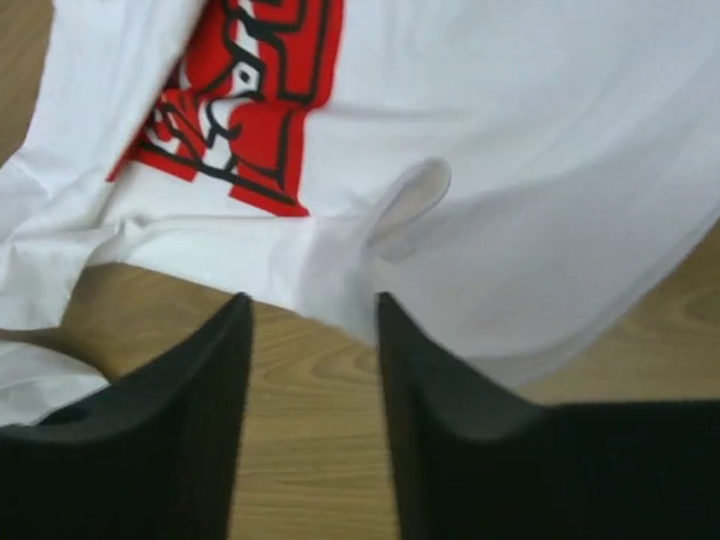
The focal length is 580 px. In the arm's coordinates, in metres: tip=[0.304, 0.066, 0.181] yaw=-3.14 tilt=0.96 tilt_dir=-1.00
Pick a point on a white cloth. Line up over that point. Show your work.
White cloth: at (570, 49)
Spot straight below the gripper: (515, 242)
Offset right in the picture ≈ 0.021 m
Offset up in the picture ≈ 0.086 m
Picture right, in the arm's axes = (cos(yaw), sin(yaw)) = (cos(-3.14), sin(-3.14)) = (-1.000, -0.002)
Picture up, in the arm's axes = (-sin(yaw), cos(yaw)) = (0.002, -1.000)
Move = offset right × picture right + offset up × picture up = 0.021 × (-1.000, -0.002) + 0.086 × (0.002, -1.000) = (-0.021, -0.086) m
Target = tip + move = (0.304, 0.066) + (-0.021, -0.086) = (0.283, -0.020) m
Distance to move = √((-0.021)² + (-0.086)²) = 0.089 m
Lined up before the move (within 0.02 m)? 0.089 ≥ 0.02, so no
